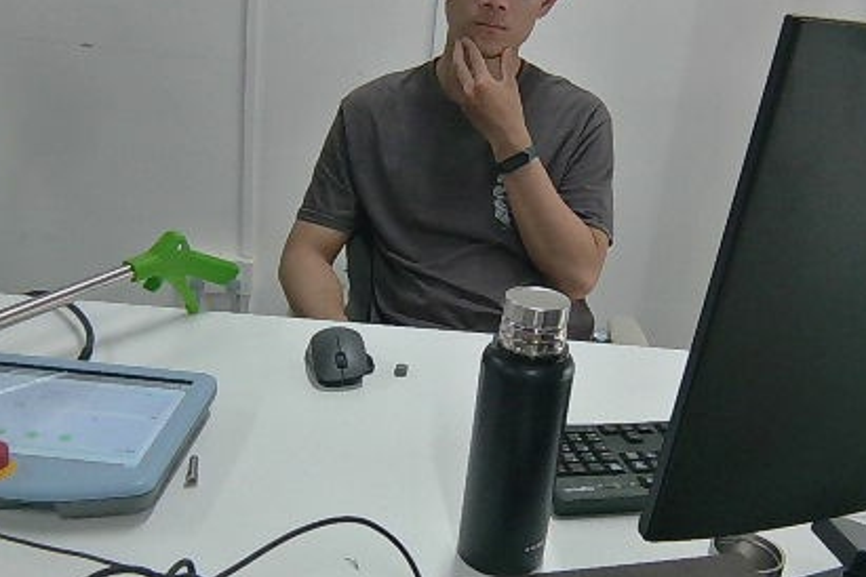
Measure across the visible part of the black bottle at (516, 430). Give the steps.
Actual span ~ 6.3 cm
Endpoints: (475, 425), (558, 436)
Span in pixels = sqrt((558 - 475)**2 + (436 - 425)**2) = 84 px
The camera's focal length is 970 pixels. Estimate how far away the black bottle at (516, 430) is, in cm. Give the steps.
Depth = focal length * actual span / span in pixels = 970 * 6.3 / 84 = 72.8 cm
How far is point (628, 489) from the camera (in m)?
0.878
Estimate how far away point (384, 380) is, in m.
1.065
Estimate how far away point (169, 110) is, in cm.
226.7
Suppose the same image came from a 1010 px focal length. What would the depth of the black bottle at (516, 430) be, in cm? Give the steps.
Depth = focal length * actual span / span in pixels = 1010 * 6.3 / 84 = 75.8 cm
